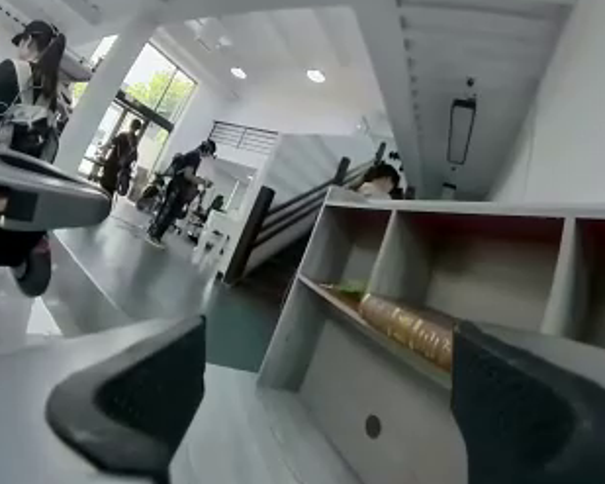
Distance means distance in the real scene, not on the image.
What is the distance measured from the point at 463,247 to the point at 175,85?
5.783 meters

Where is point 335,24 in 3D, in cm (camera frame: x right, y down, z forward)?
(35.9, -247.4, 278.6)

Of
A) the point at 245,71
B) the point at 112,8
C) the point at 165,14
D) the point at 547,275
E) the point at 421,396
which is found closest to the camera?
the point at 547,275

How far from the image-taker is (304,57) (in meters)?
3.627

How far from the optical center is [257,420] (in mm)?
660

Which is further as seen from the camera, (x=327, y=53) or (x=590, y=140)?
(x=327, y=53)

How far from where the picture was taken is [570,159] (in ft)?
3.106

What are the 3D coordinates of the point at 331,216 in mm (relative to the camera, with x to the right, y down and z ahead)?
(81, -69, 814)

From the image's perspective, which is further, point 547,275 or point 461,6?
point 461,6

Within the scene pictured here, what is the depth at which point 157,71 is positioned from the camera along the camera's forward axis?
4546 mm

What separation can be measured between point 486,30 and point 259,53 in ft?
11.446

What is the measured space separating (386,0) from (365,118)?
10.688ft

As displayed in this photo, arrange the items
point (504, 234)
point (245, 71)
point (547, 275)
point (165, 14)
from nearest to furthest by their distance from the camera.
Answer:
point (547, 275)
point (504, 234)
point (165, 14)
point (245, 71)

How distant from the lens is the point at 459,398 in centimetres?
8.2

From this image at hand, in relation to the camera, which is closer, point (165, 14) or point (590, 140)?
point (590, 140)

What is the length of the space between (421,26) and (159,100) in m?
4.752

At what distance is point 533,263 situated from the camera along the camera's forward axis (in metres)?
0.382

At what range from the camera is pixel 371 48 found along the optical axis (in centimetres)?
188.6

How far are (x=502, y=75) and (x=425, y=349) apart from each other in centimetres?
245.6

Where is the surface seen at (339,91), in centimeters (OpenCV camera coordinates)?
(56.6, -232.9, 415.1)

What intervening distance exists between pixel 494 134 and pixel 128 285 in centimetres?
377.9

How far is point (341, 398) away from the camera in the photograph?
687mm

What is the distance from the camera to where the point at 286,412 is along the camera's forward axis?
2.397 feet
